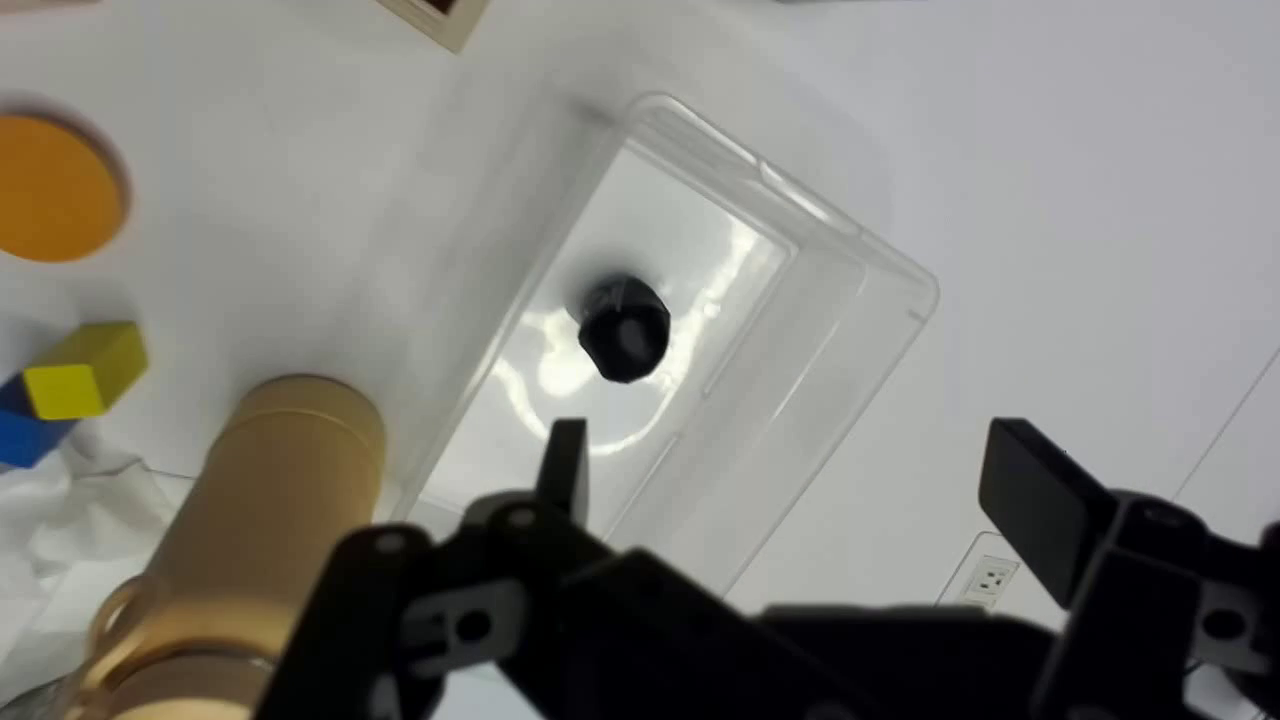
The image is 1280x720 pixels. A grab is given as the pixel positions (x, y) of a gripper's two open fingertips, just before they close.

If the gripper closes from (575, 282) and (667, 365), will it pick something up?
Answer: Yes

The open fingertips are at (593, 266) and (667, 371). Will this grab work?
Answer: Yes

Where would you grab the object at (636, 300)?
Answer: [[569, 356], [678, 296]]

